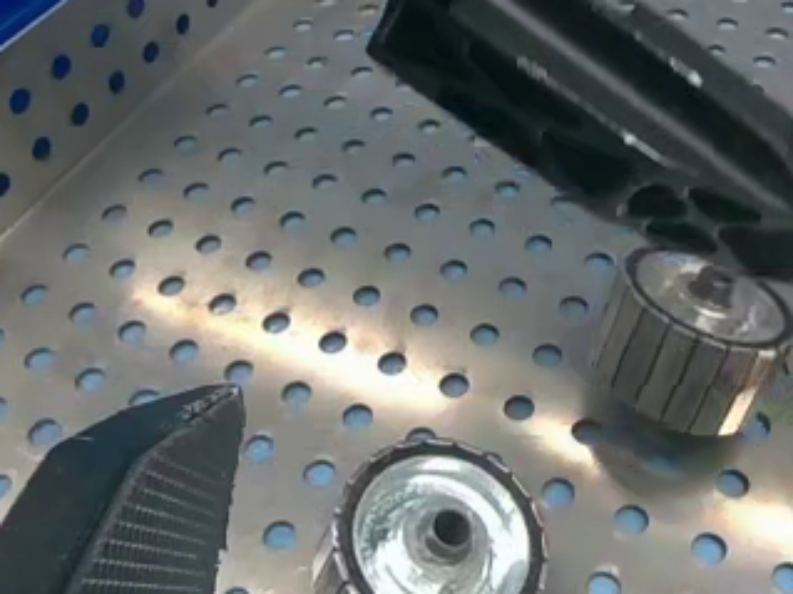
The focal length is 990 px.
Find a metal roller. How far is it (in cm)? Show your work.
Location: (692, 341)
Edges: (604, 312), (771, 377)
Apparent size = √((771 - 604)² + (377 - 312)²) = 179 px
True size ≈ 3.5 cm
Distance = focal length × true size / apparent size = 990 × 3.5 / 179 = 19.4 cm
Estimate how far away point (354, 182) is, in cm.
27.5
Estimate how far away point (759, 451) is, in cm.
21.0
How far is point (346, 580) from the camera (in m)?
0.16
